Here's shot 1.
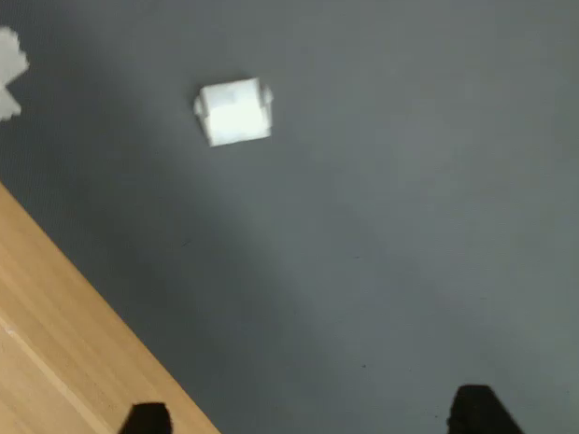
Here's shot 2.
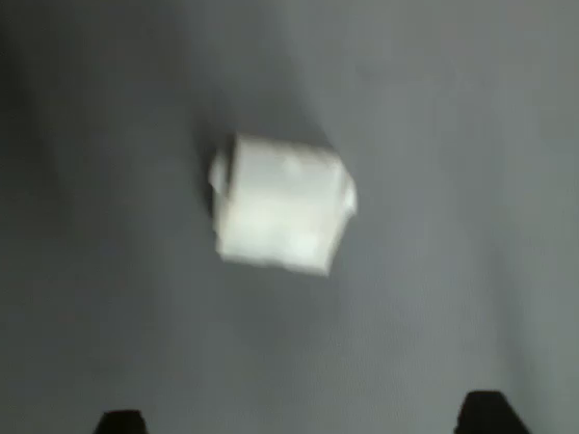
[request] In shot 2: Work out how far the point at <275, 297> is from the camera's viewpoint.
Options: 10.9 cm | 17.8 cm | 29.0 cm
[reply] 17.8 cm
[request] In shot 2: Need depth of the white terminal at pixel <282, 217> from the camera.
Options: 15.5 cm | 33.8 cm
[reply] 15.5 cm
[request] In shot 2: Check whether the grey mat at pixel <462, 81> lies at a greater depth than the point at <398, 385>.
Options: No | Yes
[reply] No
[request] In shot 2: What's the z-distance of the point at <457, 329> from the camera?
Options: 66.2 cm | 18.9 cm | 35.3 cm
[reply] 18.9 cm
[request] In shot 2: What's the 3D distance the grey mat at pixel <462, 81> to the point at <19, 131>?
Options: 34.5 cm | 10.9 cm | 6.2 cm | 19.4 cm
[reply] 10.9 cm
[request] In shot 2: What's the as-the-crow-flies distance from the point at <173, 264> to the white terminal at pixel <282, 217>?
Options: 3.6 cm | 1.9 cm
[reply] 3.6 cm
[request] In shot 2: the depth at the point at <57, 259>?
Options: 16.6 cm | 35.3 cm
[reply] 16.6 cm
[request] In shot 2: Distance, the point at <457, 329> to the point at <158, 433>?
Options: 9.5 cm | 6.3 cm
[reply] 9.5 cm
